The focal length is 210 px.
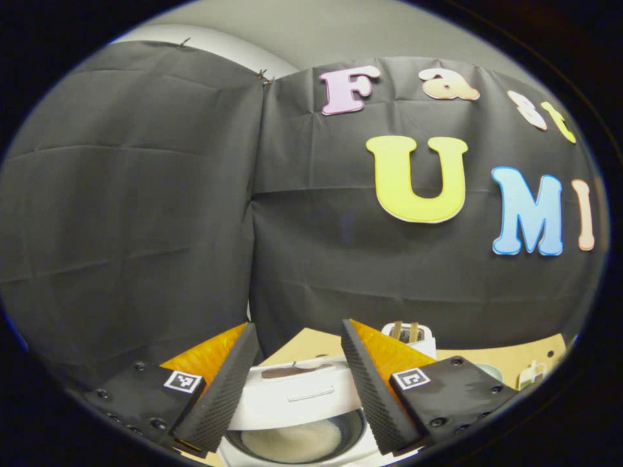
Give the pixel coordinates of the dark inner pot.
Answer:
(294, 441)

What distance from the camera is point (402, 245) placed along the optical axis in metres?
0.609

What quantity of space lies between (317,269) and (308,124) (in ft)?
2.176

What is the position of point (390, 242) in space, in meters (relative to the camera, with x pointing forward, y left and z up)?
(0.627, -0.254, -0.033)

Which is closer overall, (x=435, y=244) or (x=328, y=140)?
(x=435, y=244)

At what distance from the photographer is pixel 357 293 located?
2.239 feet

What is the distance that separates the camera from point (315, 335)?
69.2 centimetres

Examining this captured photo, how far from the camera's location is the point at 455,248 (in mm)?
524

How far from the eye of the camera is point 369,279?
2.174 feet

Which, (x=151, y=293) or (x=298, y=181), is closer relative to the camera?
(x=151, y=293)

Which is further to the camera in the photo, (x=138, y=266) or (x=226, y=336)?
(x=138, y=266)

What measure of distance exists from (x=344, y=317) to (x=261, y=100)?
1.190 meters

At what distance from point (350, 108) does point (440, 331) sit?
0.987 m

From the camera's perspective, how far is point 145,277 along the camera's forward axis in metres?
0.517

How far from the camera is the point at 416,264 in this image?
58.8cm

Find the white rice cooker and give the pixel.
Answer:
(296, 397)

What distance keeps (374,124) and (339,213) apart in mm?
392

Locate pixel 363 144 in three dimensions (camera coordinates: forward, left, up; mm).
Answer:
(650, -185, 352)

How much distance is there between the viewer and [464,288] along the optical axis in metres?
0.505
